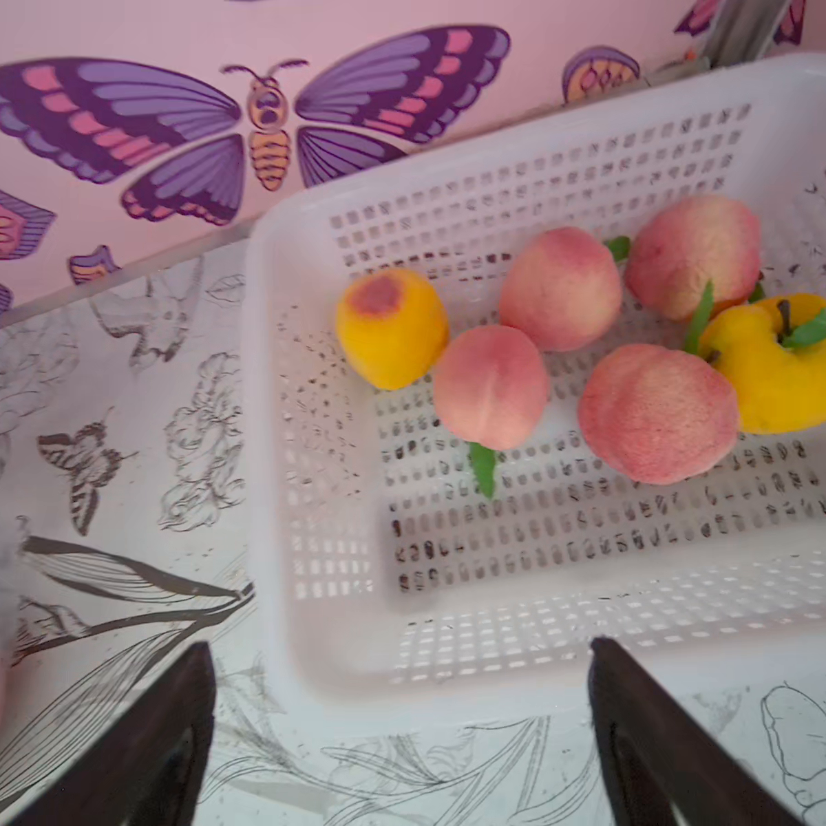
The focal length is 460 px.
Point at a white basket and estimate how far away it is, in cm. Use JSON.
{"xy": [807, 560], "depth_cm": 23.9}
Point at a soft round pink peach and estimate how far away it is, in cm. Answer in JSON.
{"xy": [656, 411], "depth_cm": 23.0}
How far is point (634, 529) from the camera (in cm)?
27.9
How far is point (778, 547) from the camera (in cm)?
26.4
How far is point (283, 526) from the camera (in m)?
0.216
